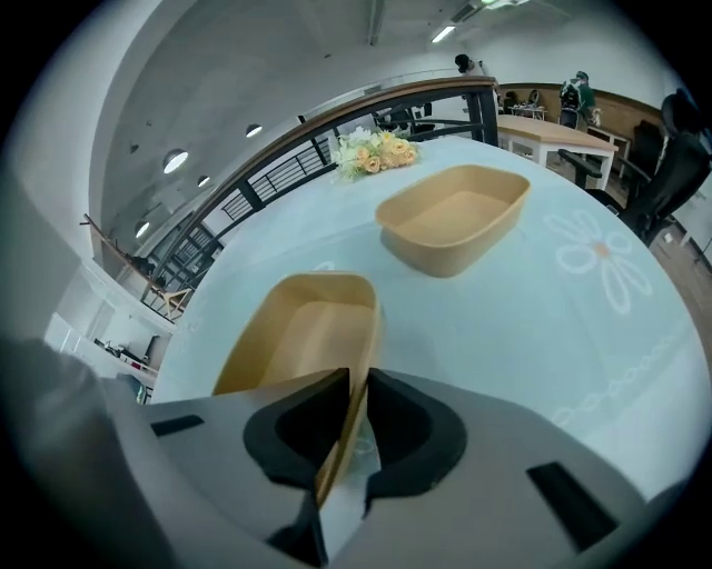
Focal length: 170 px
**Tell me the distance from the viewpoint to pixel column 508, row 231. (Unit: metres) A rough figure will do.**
0.15

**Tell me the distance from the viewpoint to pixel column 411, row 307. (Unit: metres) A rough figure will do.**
0.15

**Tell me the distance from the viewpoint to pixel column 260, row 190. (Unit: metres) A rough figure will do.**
5.59

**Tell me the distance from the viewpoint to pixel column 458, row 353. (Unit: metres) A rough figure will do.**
0.11

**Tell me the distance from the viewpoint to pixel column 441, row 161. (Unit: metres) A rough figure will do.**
0.33

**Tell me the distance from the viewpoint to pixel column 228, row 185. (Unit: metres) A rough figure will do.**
0.70

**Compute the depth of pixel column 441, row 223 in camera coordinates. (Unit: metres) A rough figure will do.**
0.19

